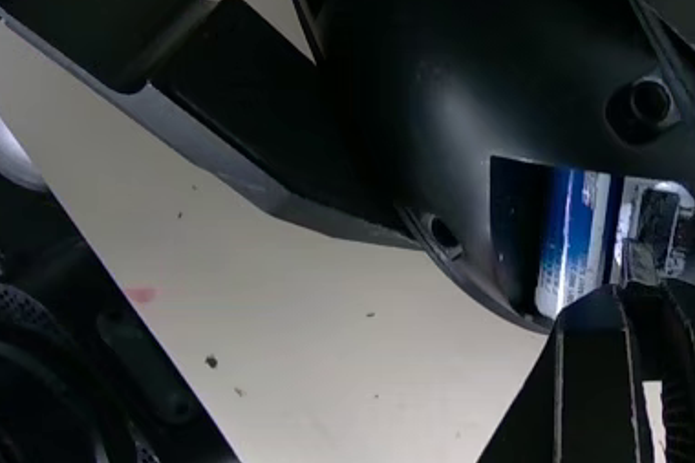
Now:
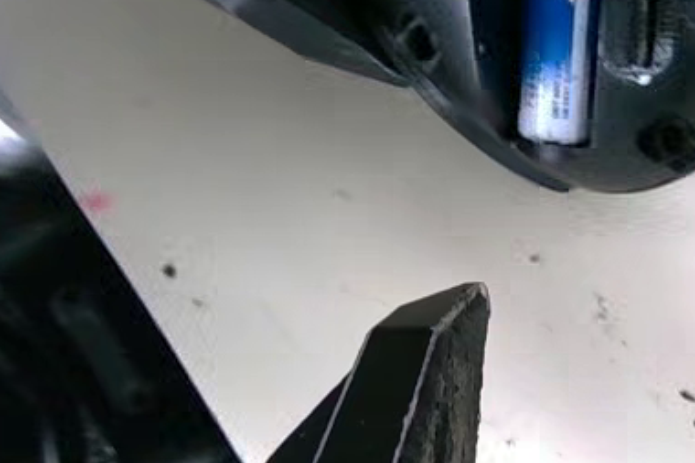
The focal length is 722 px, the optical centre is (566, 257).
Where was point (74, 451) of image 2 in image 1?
[123, 459]
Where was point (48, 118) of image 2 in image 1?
[90, 209]
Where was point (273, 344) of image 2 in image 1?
[308, 425]
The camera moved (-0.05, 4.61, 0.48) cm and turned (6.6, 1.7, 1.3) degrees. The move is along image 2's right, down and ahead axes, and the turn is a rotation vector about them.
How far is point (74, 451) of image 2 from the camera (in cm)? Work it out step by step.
In image 1: (123, 459)
Lens distortion: too large to triangulate
Depth by eye ≈ 27.0 cm
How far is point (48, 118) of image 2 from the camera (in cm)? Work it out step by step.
In image 1: (90, 209)
Lens distortion: small
Corrected for the turn = (90, 209) rotated by (-6.6, -1.7, -1.3) degrees = (59, 303)
Shift in y = 303 - 118 = 185 px
Pixels from centre = 303 - 257 = 46 px
Depth = (focal length · move down - pixels from centre · move ahead) / shift = (722 · 4.61 - 46 · 0.48) / 185 = (3328.42 - 22.08) / 185 = 3306.34 / 185 = 17.9 cm
